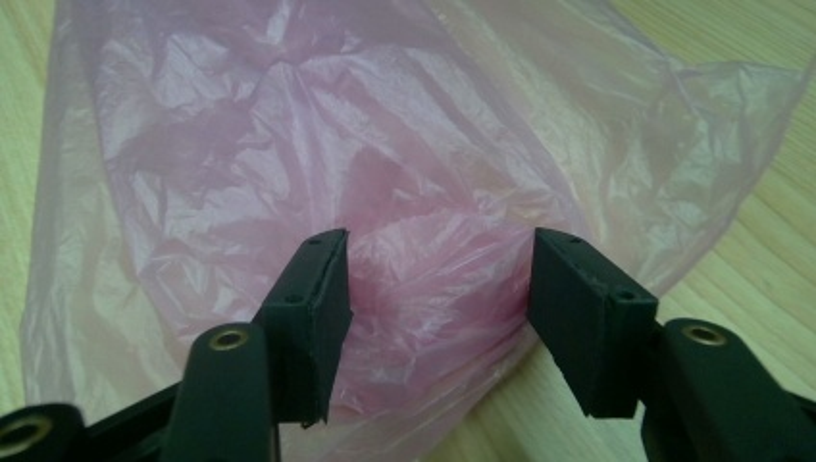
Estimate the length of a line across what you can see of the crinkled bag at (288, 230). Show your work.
Physical span: about 18.6 cm
Edges: (35, 230), (722, 230)
Span in pixels = 722 - 35 = 687 px
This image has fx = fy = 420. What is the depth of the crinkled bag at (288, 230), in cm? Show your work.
Distance = focal length * physical span / span in pixels = 420 * 18.6 / 687 = 11.4 cm
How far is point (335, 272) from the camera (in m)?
0.08
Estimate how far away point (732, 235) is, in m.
0.12
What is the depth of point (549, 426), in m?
0.10
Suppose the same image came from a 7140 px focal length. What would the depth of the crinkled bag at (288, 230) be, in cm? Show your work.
Distance = focal length * physical span / span in pixels = 7140 * 18.6 / 687 = 193.3 cm
